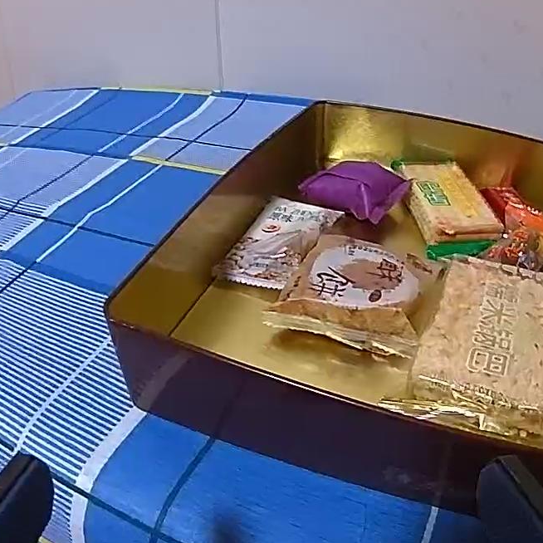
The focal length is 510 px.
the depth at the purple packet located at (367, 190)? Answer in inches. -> 12.3in
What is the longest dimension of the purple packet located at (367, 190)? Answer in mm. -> 58mm
